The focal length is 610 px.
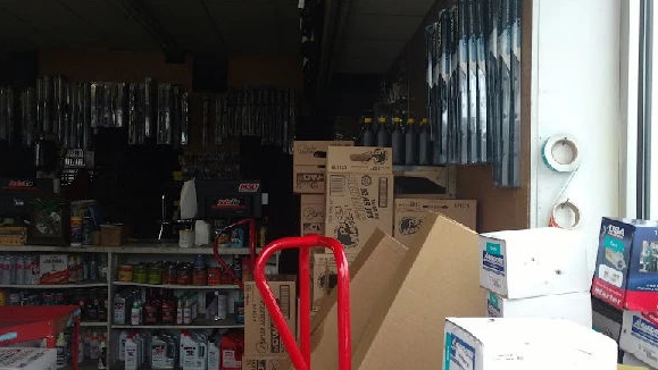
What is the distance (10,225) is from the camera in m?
5.08

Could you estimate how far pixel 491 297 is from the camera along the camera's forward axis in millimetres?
1808

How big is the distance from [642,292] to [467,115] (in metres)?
1.26

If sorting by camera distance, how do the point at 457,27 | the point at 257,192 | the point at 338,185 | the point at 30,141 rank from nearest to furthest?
1. the point at 457,27
2. the point at 338,185
3. the point at 257,192
4. the point at 30,141

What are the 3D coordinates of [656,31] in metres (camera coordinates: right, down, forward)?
(1.21, -0.57, 2.30)

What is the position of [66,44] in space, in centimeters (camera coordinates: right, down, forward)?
(-288, -154, 665)

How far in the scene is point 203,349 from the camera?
16.4 feet

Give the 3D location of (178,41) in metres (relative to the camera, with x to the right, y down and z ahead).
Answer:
(-1.57, -1.50, 6.36)

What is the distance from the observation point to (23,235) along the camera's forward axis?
5.04 m

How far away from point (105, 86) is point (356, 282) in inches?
171

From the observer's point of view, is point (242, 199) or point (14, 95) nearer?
point (242, 199)

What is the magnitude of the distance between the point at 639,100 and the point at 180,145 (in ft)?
16.6

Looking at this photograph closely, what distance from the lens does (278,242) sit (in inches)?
72.1

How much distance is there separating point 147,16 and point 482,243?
171 inches

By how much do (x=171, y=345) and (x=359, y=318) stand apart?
299 centimetres

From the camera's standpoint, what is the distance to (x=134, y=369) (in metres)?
4.95

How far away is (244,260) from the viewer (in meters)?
5.16

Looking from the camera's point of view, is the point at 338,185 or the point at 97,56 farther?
the point at 97,56

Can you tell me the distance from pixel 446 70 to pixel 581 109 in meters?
0.84

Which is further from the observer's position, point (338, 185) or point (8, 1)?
point (8, 1)

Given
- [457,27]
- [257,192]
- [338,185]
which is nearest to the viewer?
[457,27]

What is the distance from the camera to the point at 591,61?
7.91ft

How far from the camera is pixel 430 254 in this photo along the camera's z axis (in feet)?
6.67
